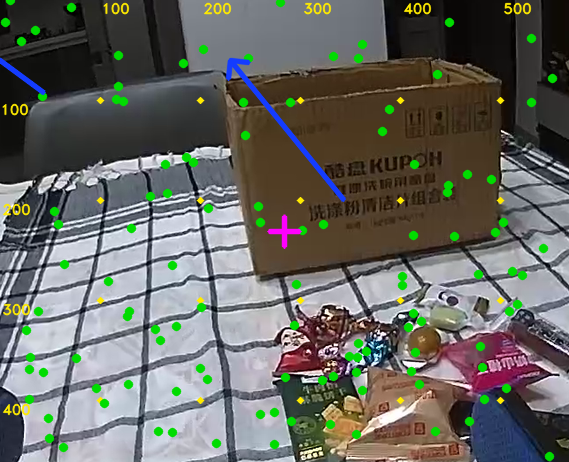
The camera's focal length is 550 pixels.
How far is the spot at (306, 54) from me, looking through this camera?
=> 1.550 metres
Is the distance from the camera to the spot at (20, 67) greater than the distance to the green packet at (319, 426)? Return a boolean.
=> true
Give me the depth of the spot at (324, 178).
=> 0.442 metres
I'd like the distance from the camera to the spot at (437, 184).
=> 0.459 metres
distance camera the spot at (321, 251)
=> 0.472 metres
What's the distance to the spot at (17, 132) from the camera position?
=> 3.351 metres
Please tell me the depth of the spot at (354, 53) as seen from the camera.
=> 1.567 metres
